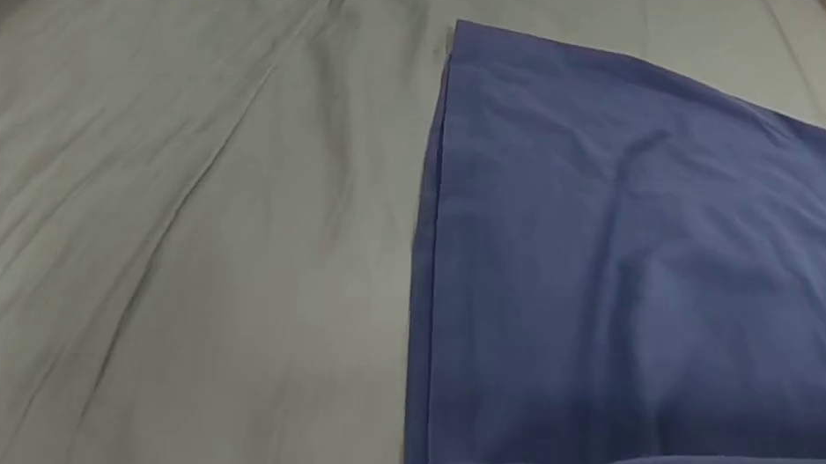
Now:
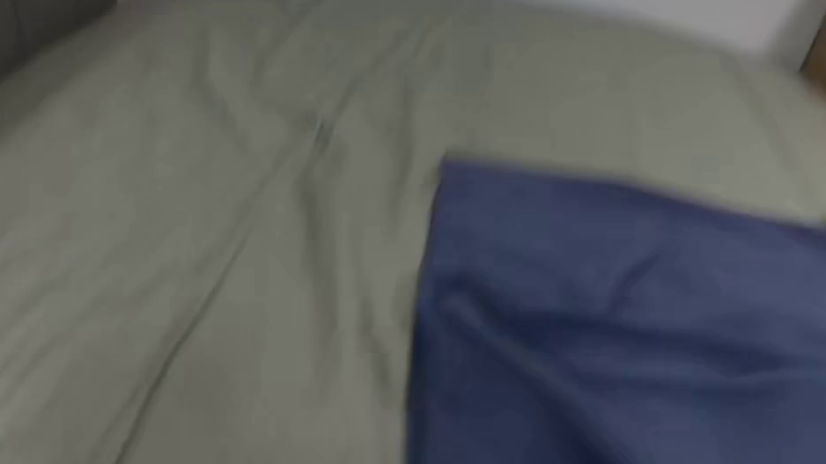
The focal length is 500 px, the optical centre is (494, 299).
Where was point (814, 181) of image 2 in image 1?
[821, 90]
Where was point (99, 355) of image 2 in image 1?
[108, 209]
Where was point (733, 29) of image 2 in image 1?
out of view
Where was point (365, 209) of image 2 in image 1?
[378, 69]
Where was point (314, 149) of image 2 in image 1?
[326, 13]
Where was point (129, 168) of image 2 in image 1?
[135, 35]
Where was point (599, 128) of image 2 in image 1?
[612, 12]
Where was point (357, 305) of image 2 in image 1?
[369, 156]
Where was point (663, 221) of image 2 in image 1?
[672, 103]
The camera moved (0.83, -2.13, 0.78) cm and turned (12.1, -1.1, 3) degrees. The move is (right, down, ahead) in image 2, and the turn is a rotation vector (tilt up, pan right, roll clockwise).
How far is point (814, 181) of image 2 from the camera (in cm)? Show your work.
In image 1: (821, 90)
Lens distortion: too large to triangulate
Estimated depth ~ 49.8 cm
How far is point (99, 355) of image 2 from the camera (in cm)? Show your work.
In image 1: (108, 209)
Lens distortion: too large to triangulate
Estimated depth ~ 21.2 cm
